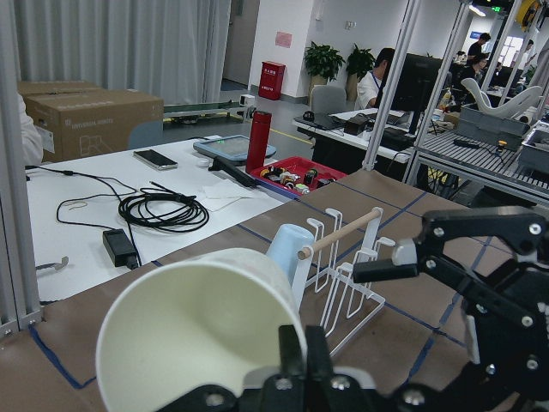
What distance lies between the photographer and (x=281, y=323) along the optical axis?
0.202 m

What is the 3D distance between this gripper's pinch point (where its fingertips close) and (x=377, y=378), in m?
0.489

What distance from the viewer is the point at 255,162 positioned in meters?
1.408

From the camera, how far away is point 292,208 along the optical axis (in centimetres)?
106.0

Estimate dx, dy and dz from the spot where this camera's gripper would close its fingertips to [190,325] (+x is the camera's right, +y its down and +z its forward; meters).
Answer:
(-0.057, 0.004, 0.046)

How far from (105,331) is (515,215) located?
0.678 ft

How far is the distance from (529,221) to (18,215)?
527mm

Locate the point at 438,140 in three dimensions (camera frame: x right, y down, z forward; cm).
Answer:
(86.1, -35.8, 211.5)

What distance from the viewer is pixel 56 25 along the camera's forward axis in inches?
124.05

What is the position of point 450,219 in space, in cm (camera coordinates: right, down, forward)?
(9.4, 0.6, 21.6)

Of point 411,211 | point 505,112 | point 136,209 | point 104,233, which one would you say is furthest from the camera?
point 505,112

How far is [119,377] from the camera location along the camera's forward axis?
0.545ft

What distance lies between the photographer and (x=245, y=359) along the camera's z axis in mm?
208

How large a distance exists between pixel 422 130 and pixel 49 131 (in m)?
2.342

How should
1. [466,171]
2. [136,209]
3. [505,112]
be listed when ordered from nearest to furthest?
[136,209]
[466,171]
[505,112]

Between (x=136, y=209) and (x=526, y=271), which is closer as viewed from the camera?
(x=526, y=271)

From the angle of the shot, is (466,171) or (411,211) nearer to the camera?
(411,211)

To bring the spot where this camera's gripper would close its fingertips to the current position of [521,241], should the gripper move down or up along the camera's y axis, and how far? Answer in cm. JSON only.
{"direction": "up", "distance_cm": 3.9}

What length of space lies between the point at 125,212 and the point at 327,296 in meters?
0.576

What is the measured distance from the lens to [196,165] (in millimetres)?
1412

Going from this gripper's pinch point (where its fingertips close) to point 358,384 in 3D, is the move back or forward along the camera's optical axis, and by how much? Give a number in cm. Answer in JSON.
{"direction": "back", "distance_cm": 4.7}

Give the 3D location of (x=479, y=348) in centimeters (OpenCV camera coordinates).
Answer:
(11.2, 7.8, 22.0)

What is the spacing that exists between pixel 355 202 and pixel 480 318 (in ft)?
3.153

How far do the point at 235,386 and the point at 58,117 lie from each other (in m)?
2.822

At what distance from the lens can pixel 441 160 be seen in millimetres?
1861

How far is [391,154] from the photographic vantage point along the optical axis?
198.1 cm

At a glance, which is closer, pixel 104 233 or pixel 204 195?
pixel 104 233
